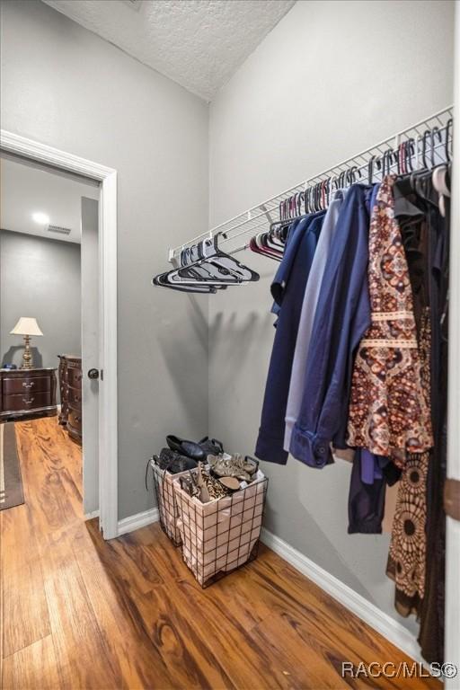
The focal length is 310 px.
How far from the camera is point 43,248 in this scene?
4.80 metres

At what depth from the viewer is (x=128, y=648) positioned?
3.67ft

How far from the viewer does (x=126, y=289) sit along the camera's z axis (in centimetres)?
179

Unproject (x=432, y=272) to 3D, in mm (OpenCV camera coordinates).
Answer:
(447, -160, 675)

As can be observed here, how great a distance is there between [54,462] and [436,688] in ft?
9.34

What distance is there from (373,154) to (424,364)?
920mm

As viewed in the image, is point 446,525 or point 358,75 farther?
point 358,75

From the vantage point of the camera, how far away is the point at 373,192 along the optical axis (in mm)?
742

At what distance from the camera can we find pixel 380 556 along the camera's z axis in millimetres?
1181

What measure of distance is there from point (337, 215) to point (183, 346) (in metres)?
1.42

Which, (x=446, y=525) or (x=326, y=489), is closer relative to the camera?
(x=446, y=525)

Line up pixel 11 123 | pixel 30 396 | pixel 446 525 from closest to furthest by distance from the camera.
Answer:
pixel 446 525 → pixel 11 123 → pixel 30 396

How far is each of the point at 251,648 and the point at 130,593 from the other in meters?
0.57

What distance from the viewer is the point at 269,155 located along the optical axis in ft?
5.36

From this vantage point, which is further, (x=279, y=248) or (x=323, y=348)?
(x=279, y=248)

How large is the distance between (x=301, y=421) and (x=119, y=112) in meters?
1.97

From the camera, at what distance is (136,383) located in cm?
184

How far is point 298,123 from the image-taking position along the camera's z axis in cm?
148

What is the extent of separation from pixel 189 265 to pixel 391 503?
1133 millimetres

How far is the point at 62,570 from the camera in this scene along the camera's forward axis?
149 cm

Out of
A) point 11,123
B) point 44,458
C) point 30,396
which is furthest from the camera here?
point 30,396

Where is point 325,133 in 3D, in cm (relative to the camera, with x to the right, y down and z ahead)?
(43, -95, 137)

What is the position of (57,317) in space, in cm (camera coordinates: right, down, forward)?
(-278, -44, 494)
